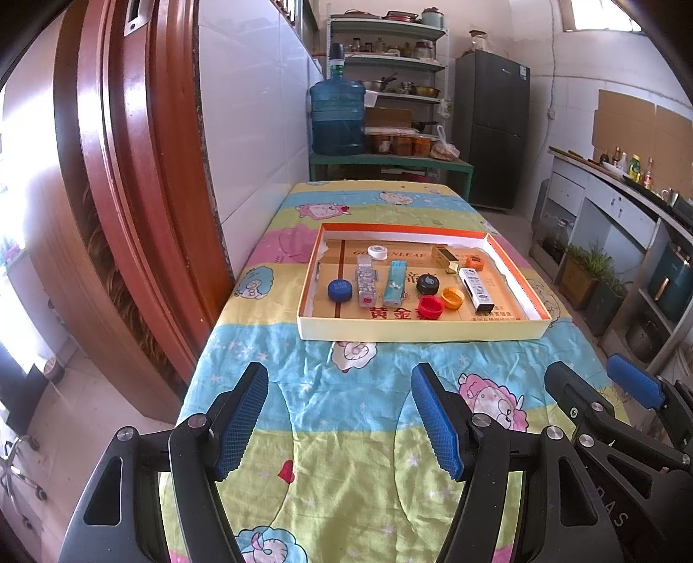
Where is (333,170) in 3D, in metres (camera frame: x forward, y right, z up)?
(1.853, -0.062, 0.946)

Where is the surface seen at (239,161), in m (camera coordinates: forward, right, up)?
(0.377, -0.168, 0.222)

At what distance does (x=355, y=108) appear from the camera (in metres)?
1.025

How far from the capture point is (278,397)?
225mm

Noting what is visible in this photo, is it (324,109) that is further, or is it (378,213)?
(324,109)

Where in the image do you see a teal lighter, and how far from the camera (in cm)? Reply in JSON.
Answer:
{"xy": [394, 282], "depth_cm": 33.0}

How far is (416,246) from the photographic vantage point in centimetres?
43.2

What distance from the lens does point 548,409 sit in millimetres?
193

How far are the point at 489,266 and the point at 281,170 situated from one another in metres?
0.556

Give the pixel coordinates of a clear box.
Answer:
[366,280]

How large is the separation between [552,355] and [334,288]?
0.946ft

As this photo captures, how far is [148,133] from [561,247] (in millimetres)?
1838

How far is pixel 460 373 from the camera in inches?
9.50

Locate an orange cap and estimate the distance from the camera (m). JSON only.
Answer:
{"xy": [453, 298], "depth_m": 0.323}

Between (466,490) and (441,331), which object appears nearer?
(466,490)

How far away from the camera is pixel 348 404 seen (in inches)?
8.56

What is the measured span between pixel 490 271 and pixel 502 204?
2.257m

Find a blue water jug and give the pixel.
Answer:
(338, 117)

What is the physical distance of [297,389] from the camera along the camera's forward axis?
232 millimetres

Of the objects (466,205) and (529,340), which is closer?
(529,340)

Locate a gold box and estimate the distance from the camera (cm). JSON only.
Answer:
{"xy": [444, 259], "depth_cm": 37.1}

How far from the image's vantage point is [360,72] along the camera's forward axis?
173.3 centimetres

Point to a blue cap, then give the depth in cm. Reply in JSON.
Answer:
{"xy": [339, 289], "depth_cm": 32.1}
